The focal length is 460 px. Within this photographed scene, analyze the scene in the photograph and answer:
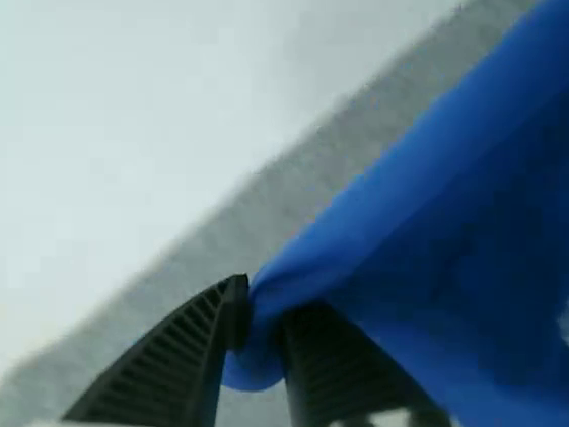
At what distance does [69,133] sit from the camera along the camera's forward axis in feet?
1.006

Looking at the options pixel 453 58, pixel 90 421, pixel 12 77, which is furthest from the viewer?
pixel 12 77

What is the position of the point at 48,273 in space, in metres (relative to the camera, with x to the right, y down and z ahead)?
(-0.159, 0.040, 0.309)

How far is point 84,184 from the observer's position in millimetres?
307

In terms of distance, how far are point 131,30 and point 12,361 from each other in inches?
9.47

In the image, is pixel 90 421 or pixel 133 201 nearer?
pixel 90 421

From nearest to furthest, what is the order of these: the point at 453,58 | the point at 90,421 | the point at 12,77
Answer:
the point at 90,421 < the point at 453,58 < the point at 12,77

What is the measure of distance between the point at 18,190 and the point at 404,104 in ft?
0.868

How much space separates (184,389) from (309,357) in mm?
27

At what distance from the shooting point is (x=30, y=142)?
0.318m

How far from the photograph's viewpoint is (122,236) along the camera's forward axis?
0.988 ft

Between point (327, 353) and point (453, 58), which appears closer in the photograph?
point (327, 353)

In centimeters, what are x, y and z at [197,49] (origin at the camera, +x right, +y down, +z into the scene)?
(-5.4, -10.2, 28.3)

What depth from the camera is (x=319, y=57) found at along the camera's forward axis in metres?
0.263

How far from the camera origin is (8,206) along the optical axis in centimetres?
32.4

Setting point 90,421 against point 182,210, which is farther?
point 182,210

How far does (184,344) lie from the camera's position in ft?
0.332

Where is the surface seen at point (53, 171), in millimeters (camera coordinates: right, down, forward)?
(-157, -28, 310)

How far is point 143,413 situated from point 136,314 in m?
0.219

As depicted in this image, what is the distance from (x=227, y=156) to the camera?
0.927 ft

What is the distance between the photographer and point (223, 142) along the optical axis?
0.283 meters

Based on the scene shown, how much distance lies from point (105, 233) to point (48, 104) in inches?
3.97

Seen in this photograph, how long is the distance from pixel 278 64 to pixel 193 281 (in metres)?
0.139
